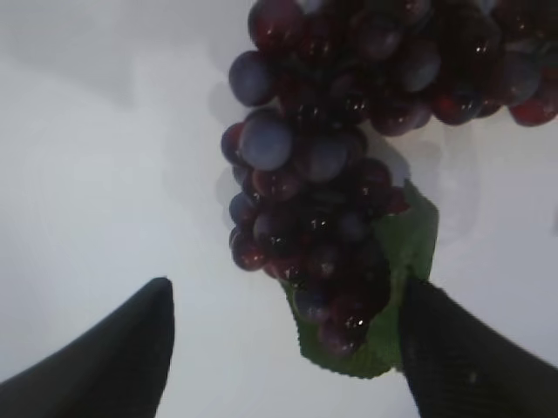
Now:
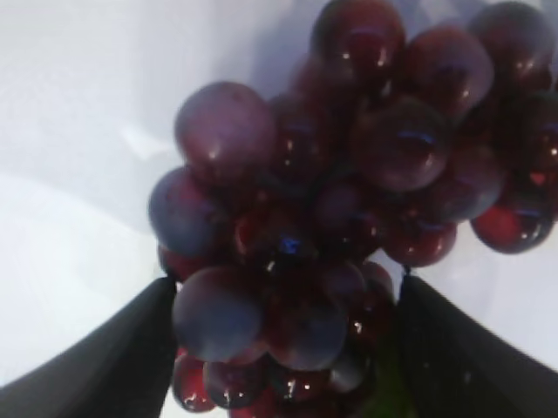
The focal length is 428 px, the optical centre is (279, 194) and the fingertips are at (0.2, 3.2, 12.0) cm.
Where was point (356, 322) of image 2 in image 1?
[363, 188]
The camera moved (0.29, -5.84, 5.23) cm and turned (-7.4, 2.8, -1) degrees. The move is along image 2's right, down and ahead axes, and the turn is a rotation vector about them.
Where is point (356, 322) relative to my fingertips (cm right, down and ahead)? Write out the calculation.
Same point in image 1: (363, 188)
Lens distortion: small
Without the rotation = (363, 188) rotated by (7.4, -2.8, 1) degrees = (343, 134)
Parallax in y = 134 - 322 = -188 px
Pixels from centre = 134 - 194 = -60 px
Depth = (focal length * move down - pixels from centre * move ahead) / parallax = (428 * (-5.84) - (-60) * 5.23) / (-188) = (-2499.52 - (-313.8)) / (-188) = -2185.72 / (-188) = 11.6 cm
Right of the camera = (x - centre x) * depth / focal length = (356 - 279) * 11.6 / 428 = 2.1 cm
Down from the camera = (y - centre y) * depth / focal length = (322 - 194) * 11.6 / 428 = 3.5 cm
From the fingertips = (right, down, depth) - fingertips = (2.1, 3.5, 11.6) - (0.2, 3.2, 12.0) = (1.9, 0.3, -0.4) cm
Between the fingers? yes
